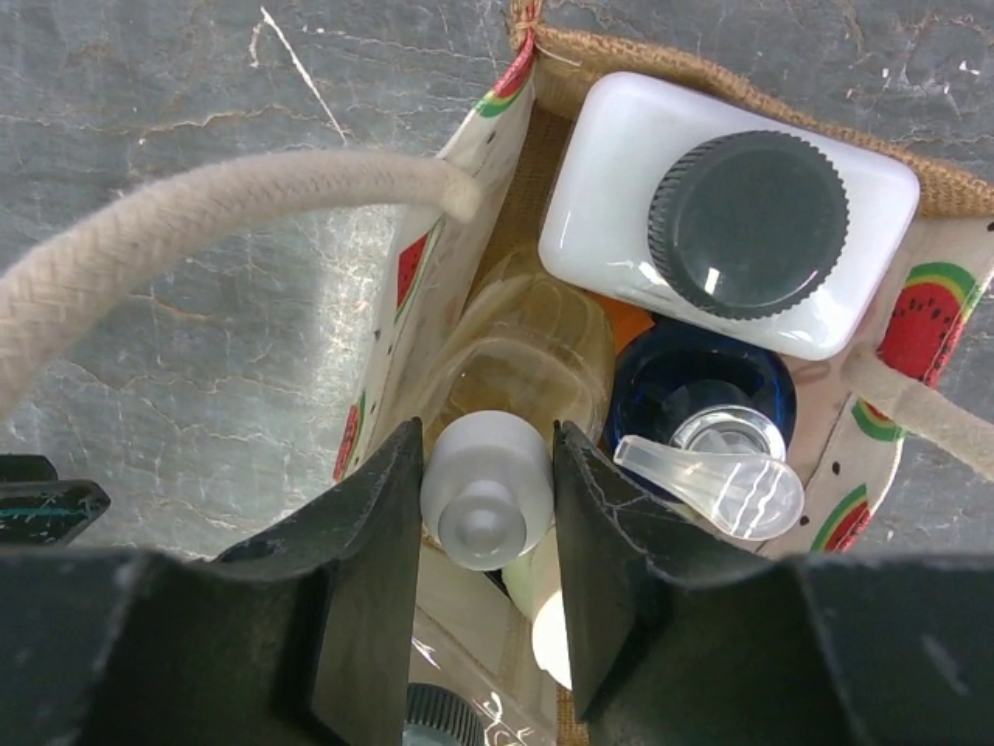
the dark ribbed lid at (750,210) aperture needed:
3.6 centimetres
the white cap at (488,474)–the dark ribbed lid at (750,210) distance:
7.5 centimetres
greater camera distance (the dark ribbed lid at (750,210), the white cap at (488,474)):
The white cap
